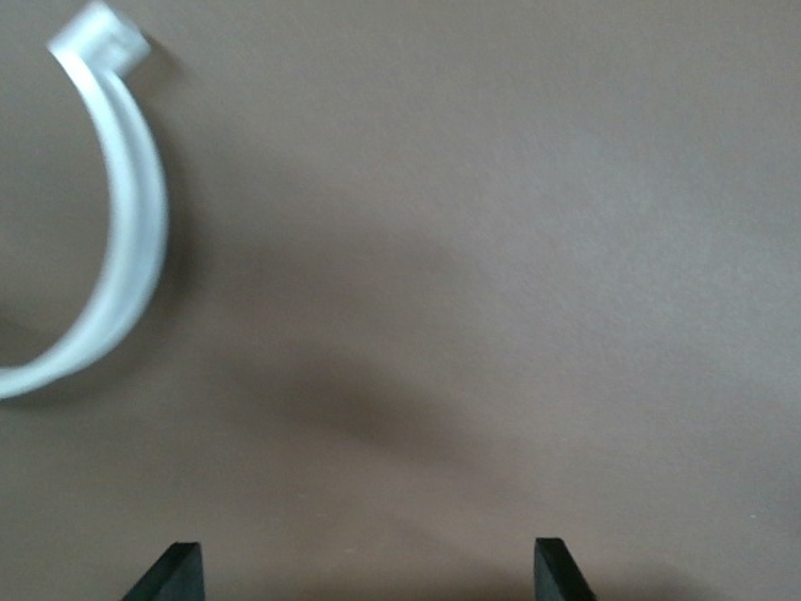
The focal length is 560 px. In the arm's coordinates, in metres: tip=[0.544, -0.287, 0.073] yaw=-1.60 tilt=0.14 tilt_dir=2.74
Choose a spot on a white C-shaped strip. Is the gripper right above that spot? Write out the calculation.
White C-shaped strip: pixel (99, 45)
Where the gripper would land: (391, 449)
Offset right in the picture ≈ -0.100 m
Offset up in the picture ≈ 0.157 m
Picture right, in the arm's axes = (cos(yaw), sin(yaw)) = (cos(-1.60), sin(-1.60)) = (-0.029, -1.000)
Picture up, in the arm's axes = (-sin(yaw), cos(yaw)) = (1.000, -0.029)
Move = offset right * picture right + offset up * picture up = -0.100 * (-0.029, -1.000) + 0.157 * (1.000, -0.029) = (0.160, 0.095) m
Target = tip + move = (0.544, -0.287) + (0.160, 0.095) = (0.704, -0.192) m
Distance to move = sqrt(0.160^2 + 0.095^2) = 0.186 m
Lined up (within 0.02 m)? 0.186 >= 0.02, so no
